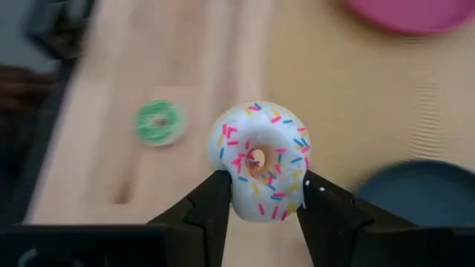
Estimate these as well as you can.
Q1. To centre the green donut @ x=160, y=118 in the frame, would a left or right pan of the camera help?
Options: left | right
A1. left

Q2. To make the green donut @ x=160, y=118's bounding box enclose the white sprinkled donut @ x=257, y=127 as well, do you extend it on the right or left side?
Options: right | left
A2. right

